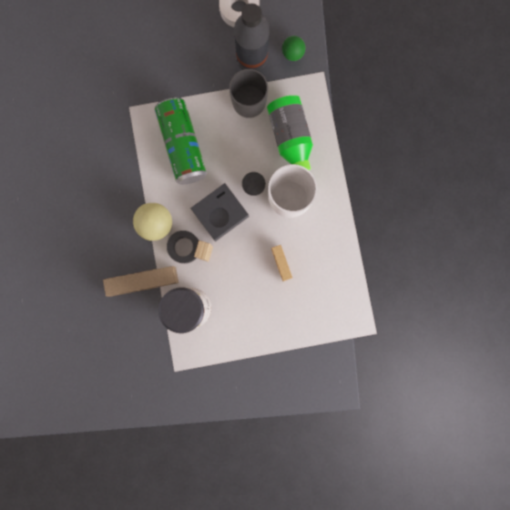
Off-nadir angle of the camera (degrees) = 4
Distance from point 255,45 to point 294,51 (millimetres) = 93
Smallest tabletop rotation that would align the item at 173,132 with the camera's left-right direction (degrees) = 73
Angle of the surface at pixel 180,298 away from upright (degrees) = 90
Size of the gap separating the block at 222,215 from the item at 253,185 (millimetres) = 17
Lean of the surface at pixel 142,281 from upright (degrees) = 90
